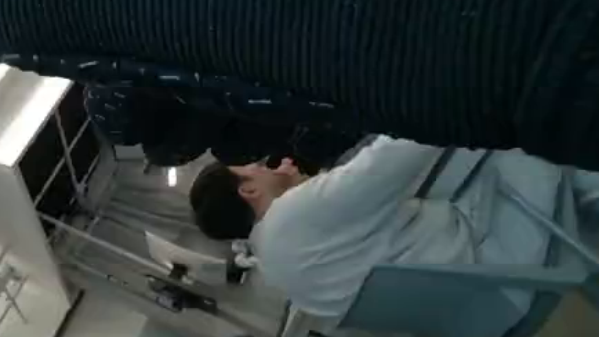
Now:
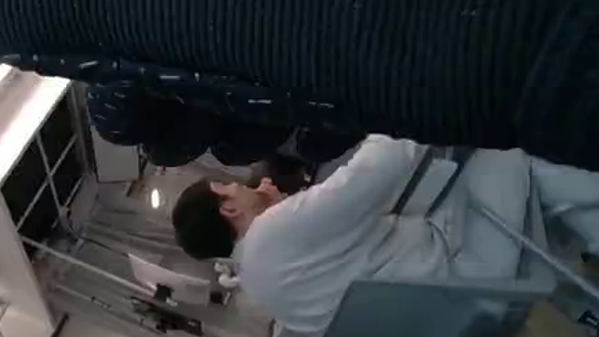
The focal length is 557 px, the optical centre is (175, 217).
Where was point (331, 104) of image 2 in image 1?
on the gripper
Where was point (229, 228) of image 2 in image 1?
[248, 209]
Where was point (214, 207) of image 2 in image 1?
[232, 188]
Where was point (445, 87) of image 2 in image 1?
on the gripper
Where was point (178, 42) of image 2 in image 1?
on the gripper
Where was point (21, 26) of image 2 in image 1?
on the gripper
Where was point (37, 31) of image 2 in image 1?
on the gripper
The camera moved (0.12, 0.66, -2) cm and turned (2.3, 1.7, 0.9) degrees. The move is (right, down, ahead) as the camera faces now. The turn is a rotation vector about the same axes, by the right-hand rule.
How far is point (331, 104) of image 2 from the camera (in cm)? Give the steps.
Match in image 1: it moves with the camera, so can't triangulate
Depth ≈ 7.0 cm
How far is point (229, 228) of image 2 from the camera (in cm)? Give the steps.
Match in image 1: (248, 209)
Lens distortion: small
Corrected for the turn = (248, 209) rotated by (-2.3, -1.7, -0.9) degrees = (231, 230)
Shift in x = 231 - 229 = 2 px, too small to triangulate
Depth ≈ 124.0 cm
